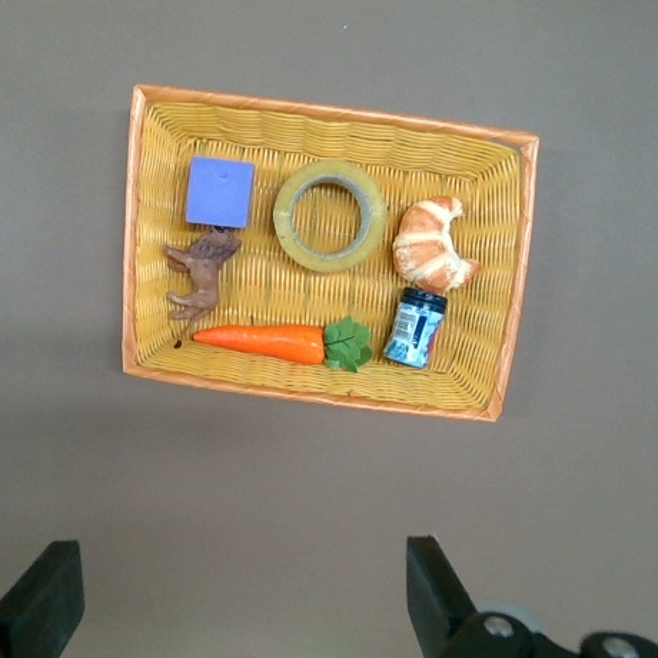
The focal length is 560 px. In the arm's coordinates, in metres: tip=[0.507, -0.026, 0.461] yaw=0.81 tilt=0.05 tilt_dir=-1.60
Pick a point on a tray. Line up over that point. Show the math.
Tray: at (322, 112)
Going straight down, the gripper lands at: (284, 341)
Offset right in the picture: about 0.039 m
Offset up in the picture: about 0.219 m
Picture right, in the arm's axes = (cos(yaw), sin(yaw)) = (cos(0.81), sin(0.81)) = (0.689, 0.724)
Picture up, in the arm's axes = (-sin(yaw), cos(yaw)) = (-0.724, 0.689)
Move = offset right * picture right + offset up * picture up = 0.039 * (0.689, 0.724) + 0.219 * (-0.724, 0.689) = (-0.132, 0.179) m
Target = tip + move = (0.507, -0.026) + (-0.132, 0.179) = (0.375, 0.153) m
Length of the move = sqrt((-0.132)^2 + 0.179^2) = 0.222 m
Lined up to begin with (within 0.02 m)? 0.222 >= 0.02, so no
